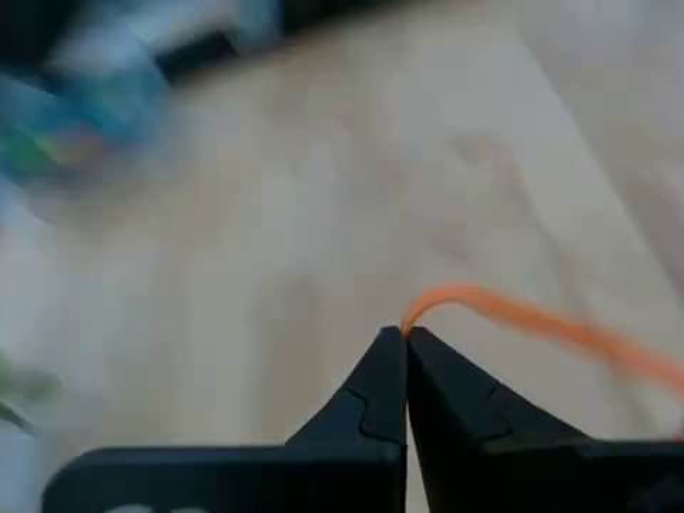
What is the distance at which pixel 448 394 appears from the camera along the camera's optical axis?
0.230 ft

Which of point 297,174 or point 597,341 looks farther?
point 297,174

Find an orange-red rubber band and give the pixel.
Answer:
(555, 331)

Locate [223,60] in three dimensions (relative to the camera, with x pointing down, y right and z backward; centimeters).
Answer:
(-20.3, -12.3, -48.2)

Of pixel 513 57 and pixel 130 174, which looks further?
pixel 130 174

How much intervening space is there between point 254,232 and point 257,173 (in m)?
0.06

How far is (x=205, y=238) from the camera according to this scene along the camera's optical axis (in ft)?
1.15

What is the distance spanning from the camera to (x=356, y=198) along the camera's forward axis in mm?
322

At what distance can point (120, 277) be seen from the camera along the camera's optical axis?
35.7 cm

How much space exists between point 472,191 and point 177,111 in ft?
1.03

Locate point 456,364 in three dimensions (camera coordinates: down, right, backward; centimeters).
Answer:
(1.9, 2.1, -8.2)

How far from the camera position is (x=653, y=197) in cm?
25.0

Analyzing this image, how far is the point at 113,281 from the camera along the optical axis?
1.170ft

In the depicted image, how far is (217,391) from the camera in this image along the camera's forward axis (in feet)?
0.90

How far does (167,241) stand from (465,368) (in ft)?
1.06

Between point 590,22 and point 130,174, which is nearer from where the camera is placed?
point 590,22

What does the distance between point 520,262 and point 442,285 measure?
0.04m

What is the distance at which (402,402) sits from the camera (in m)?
0.07
